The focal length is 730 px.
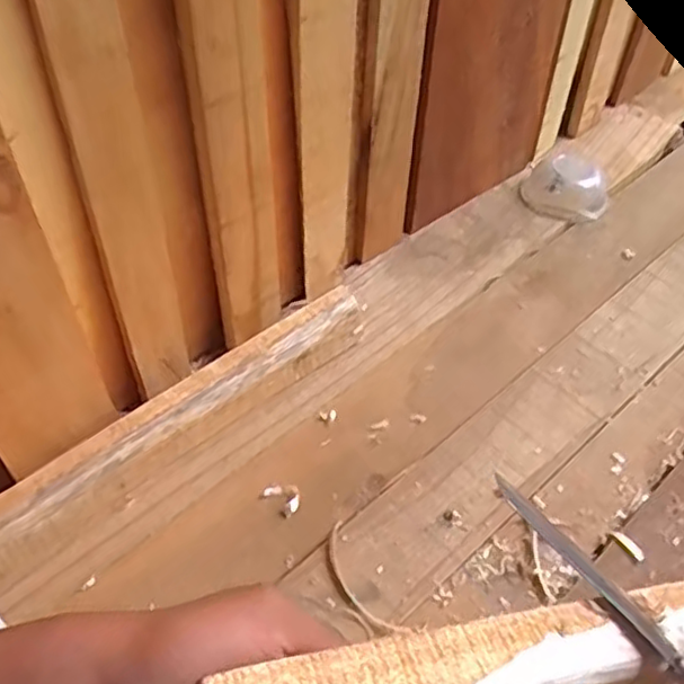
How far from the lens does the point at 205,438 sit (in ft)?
2.053

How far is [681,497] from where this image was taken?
0.605m

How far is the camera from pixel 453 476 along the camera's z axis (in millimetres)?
619

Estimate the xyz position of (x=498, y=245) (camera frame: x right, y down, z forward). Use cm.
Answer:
(17.4, -10.7, 81.0)

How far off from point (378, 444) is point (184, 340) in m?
0.192

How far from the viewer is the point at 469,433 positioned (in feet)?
2.124

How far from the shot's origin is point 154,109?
482 millimetres

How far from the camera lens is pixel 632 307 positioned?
75.4cm

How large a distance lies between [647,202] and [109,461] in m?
0.668

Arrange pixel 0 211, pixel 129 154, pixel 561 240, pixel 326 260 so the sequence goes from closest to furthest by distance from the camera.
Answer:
pixel 0 211
pixel 129 154
pixel 326 260
pixel 561 240

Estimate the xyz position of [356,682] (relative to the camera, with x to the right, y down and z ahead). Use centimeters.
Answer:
(0.6, 13.2, 28.3)

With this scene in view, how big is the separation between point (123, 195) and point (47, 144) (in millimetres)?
58

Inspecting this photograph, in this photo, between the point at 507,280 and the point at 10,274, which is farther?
the point at 507,280

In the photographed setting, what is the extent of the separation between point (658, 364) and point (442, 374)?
0.211 meters

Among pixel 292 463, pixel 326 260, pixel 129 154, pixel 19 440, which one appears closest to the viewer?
pixel 129 154

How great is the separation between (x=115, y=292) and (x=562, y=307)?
1.448 feet

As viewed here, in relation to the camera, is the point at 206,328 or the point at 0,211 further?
the point at 206,328

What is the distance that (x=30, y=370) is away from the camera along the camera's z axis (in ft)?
1.674

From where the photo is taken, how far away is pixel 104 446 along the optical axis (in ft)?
1.873

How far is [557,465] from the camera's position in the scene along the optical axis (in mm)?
629

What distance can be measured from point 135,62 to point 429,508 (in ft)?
1.304

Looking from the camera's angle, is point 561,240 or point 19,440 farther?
point 561,240

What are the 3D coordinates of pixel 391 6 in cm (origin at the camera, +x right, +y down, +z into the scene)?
(4.0, -27.2, 59.3)
